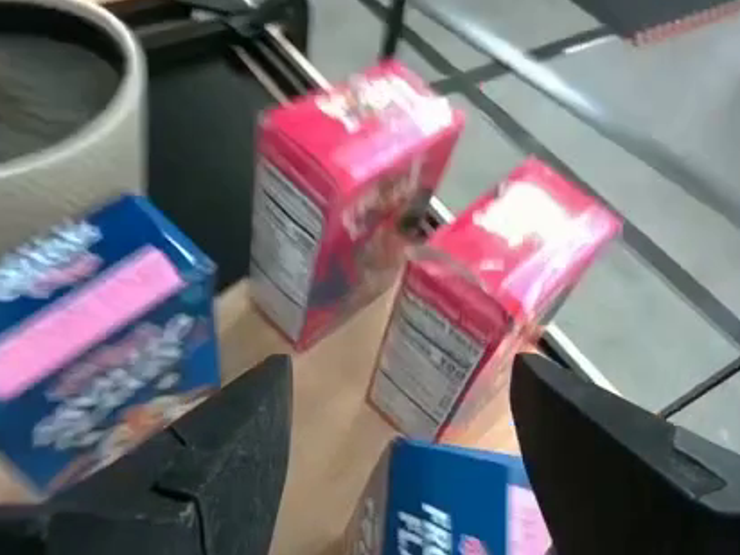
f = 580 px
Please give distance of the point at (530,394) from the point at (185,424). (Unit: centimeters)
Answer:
5.6
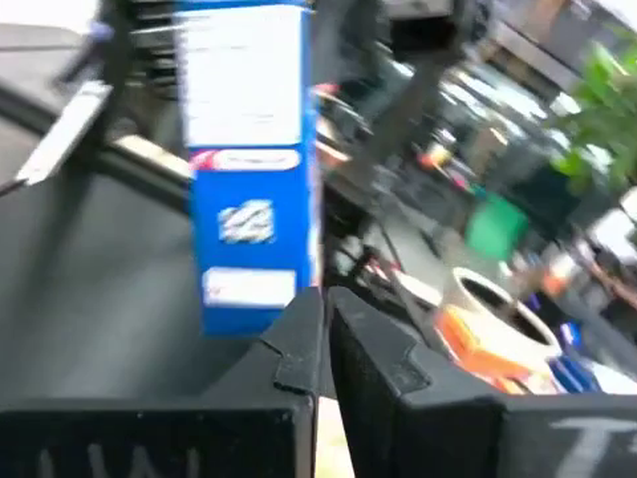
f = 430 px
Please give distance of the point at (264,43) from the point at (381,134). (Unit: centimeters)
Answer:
47.0
